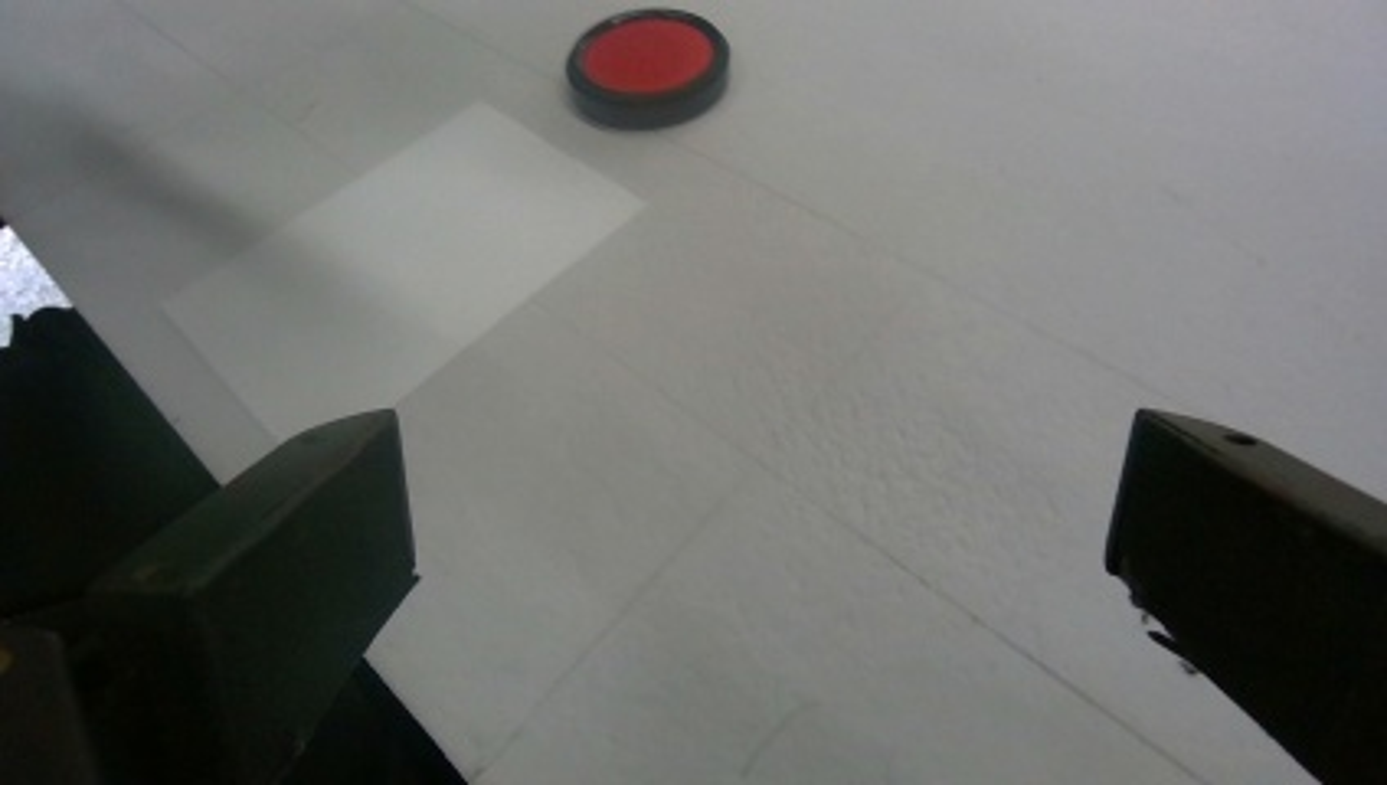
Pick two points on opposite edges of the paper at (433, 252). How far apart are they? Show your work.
True span ≈ 15.2 cm
Endpoints: (217, 390), (579, 160)
Apparent span = √((579 − 217)² + (390 − 160)²) = 429 px
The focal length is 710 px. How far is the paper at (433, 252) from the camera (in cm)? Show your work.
Depth = focal length × true span ÷ apparent span = 710 × 15.2 ÷ 429 = 25.2 cm
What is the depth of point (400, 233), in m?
0.267
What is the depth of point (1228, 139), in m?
0.264
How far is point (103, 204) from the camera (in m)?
0.288
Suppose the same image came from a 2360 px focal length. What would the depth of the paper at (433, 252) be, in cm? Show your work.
Depth = focal length × true span ÷ apparent span = 2360 × 15.2 ÷ 429 = 83.6 cm
